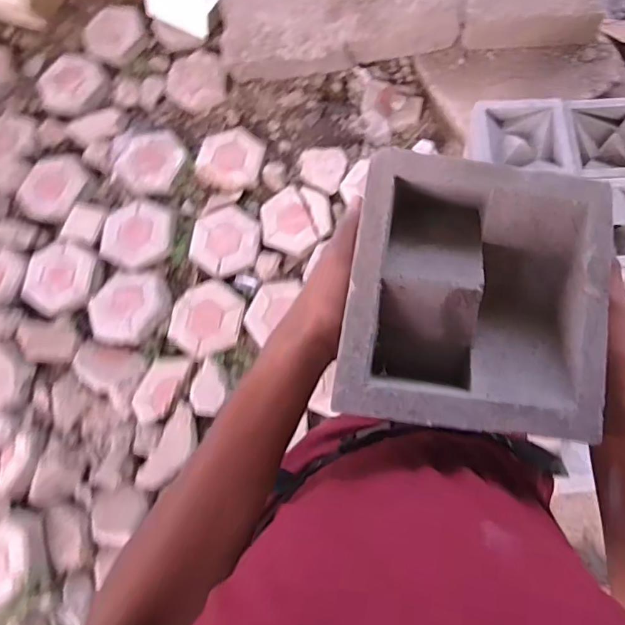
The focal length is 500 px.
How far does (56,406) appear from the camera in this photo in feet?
5.211

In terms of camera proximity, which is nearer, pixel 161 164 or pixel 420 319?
pixel 420 319

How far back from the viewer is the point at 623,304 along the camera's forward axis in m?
0.356

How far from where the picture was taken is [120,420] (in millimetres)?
1548

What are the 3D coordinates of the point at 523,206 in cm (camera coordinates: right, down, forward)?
(16.7, -8.4, 36.6)

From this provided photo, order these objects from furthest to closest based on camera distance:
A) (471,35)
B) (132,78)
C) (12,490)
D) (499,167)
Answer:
1. (132,78)
2. (12,490)
3. (471,35)
4. (499,167)

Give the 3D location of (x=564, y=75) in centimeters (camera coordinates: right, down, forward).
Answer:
(84.3, -79.5, 144.8)

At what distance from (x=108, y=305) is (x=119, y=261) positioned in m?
0.132

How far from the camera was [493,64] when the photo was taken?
1437mm

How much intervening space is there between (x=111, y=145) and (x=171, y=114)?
21.2 cm

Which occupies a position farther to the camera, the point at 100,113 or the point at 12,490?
the point at 100,113

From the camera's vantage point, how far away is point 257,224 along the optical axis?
159.4cm

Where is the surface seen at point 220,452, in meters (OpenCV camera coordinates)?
(-0.057, 0.092, 0.398)

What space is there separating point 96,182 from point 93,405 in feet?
2.267

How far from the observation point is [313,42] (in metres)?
1.494

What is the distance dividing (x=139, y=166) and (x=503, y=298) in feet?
5.044

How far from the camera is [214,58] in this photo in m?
1.671

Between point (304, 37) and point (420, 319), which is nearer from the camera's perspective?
point (420, 319)

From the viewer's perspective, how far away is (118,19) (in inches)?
70.97

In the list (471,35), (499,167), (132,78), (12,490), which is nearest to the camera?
(499,167)

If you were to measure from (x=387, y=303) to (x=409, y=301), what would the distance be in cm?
1.7

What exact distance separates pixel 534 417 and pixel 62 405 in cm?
147.1

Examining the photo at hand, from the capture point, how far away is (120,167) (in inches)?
67.50
